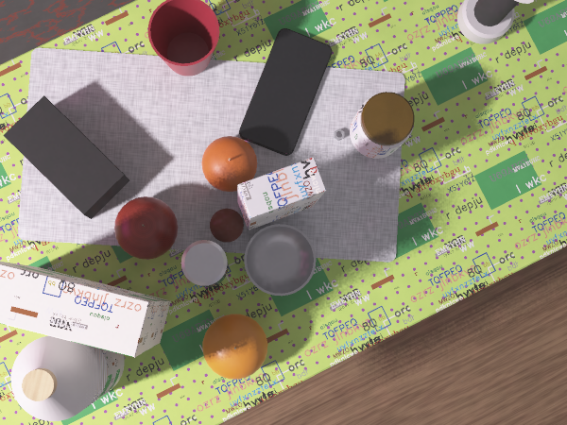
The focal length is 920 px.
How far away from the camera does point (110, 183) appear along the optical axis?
1.136 meters

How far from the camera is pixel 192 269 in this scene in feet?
3.463

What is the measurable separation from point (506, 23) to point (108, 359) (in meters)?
0.659

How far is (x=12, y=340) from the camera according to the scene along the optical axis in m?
1.171

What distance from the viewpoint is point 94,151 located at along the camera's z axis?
113.8cm

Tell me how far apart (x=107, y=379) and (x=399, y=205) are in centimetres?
44.2

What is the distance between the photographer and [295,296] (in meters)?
1.195

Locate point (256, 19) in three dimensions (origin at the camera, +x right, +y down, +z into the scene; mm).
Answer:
(-36, -255, 1226)

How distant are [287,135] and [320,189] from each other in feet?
0.655

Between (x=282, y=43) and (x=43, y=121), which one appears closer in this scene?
(x=43, y=121)

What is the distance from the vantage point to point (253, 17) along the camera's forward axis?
122.6 cm

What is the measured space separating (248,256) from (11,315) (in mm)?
366

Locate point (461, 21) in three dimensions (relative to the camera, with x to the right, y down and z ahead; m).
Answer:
(0.233, -0.250, 1.217)

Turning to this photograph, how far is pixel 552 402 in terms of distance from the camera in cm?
203.8

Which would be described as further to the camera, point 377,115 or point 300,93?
point 300,93

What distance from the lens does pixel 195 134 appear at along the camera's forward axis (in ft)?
3.955
